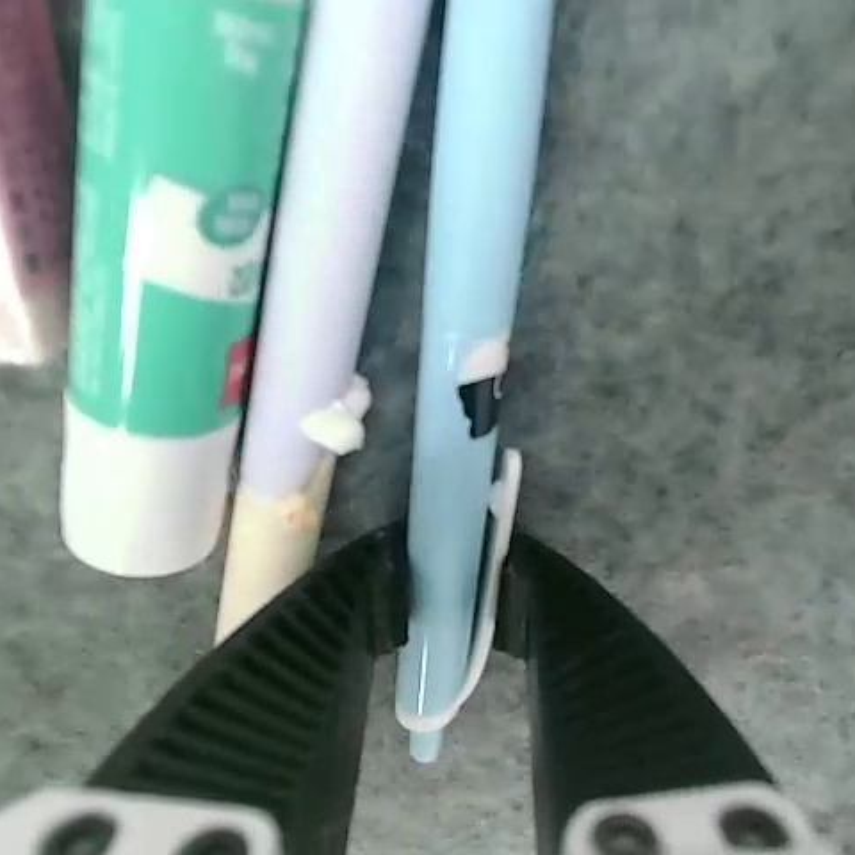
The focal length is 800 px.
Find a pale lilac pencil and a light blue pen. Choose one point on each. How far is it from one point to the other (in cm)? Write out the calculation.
Pale lilac pencil: at (330, 250), depth ≈ 9.8 cm
Light blue pen: at (472, 268), depth ≈ 10.1 cm
Offset across the image ≈ 1.7 cm
Depth offset = 10.1 − 9.8 = 0.3 cm
Straight-line distance = √(offset across the image² + depth offset²) = √(1.7² + 0.3²) = 1.7 cm
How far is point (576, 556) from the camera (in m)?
0.131
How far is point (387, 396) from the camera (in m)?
0.121
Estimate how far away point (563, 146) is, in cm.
10.1
